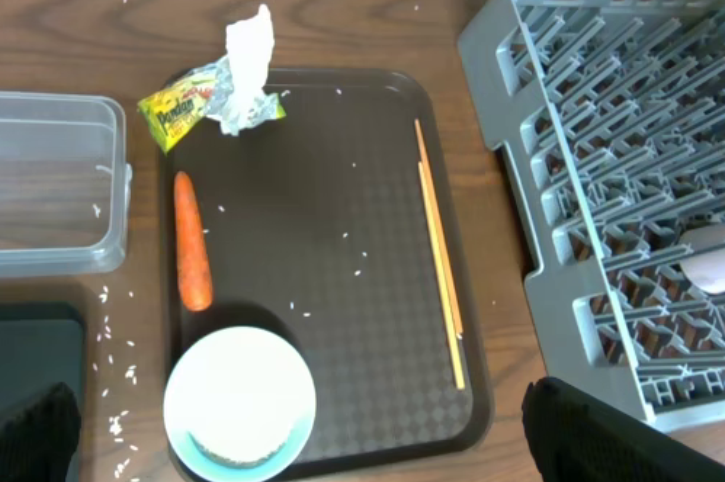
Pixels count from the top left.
(1) If I rotate the picture 90 degrees clockwise, is the gripper above or below the orange carrot?
Solution: Below
(2) A puck slides from the orange carrot horizontally toward the left border of the image. Will it go over the image's central vertical line?
Solution: No
